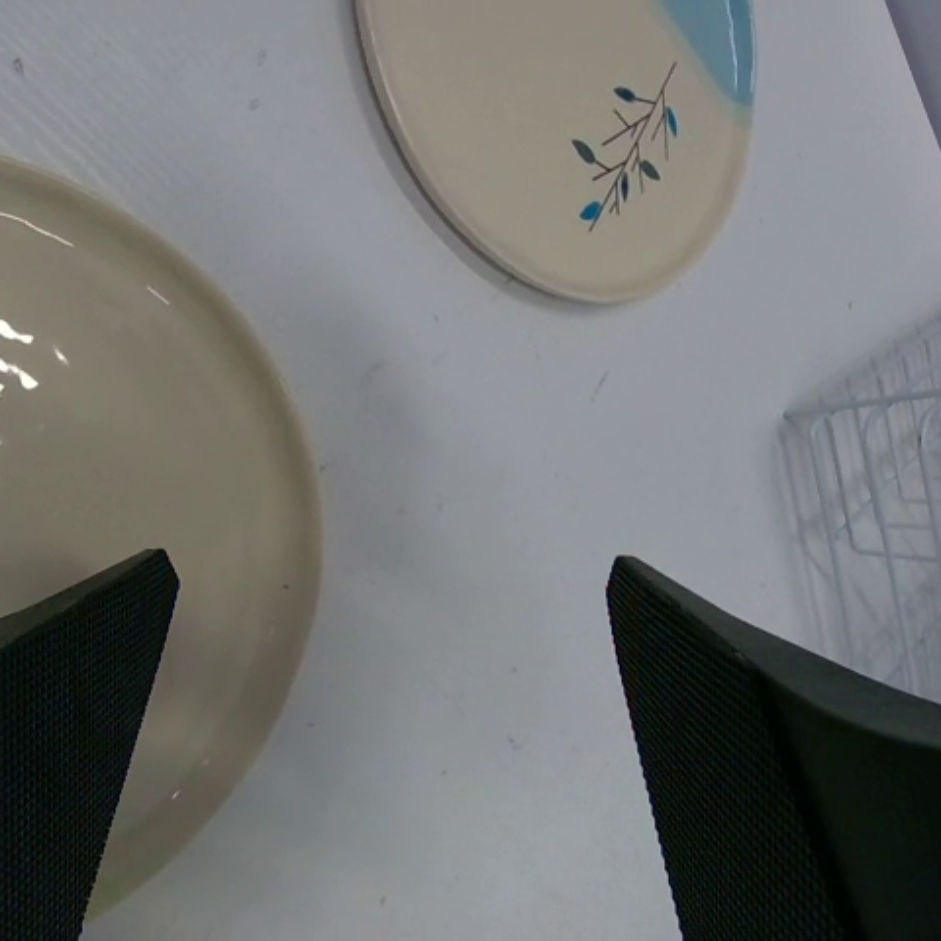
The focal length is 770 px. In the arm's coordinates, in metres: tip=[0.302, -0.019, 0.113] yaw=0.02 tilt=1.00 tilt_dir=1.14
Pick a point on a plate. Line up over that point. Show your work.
Plate: pixel (77, 410)
Where the gripper would land: (216, 526)
Gap right in the image ~ -0.039 m
Gap up in the image ~ 0.033 m
Image right, in the arm's axes = (cos(yaw), sin(yaw)) = (cos(0.02), sin(0.02)) = (1.000, 0.020)
Image up, in the arm's axes = (-sin(yaw), cos(yaw)) = (-0.020, 1.000)
Move = gap right * image right + gap up * image up = -0.039 * (1.000, 0.020) + 0.033 * (-0.020, 1.000) = (-0.040, 0.032) m
Goal = tip + move = (0.302, -0.019) + (-0.040, 0.032) = (0.262, 0.013) m
Distance to move = sqrt((-0.040)**2 + 0.032**2) = 0.051 m
Lined up already (within 0.02 m)? 0.051 >= 0.02, so no
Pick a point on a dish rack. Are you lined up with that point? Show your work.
Dish rack: pixel (922, 449)
Where the gripper would land: (216, 526)
Gap right in the image ~ 0.438 m
Gap up in the image ~ 0.031 m
Image right, in the arm's axes = (cos(yaw), sin(yaw)) = (cos(0.02), sin(0.02)) = (1.000, 0.020)
Image up, in the arm's axes = (-sin(yaw), cos(yaw)) = (-0.020, 1.000)
Move = gap right * image right + gap up * image up = 0.438 * (1.000, 0.020) + 0.031 * (-0.020, 1.000) = (0.437, 0.040) m
Goal = tip + move = (0.302, -0.019) + (0.437, 0.040) = (0.739, 0.021) m
Distance to move = sqrt(0.437**2 + 0.040**2) = 0.439 m
Lined up (within 0.02 m)? 0.439 >= 0.02, so no
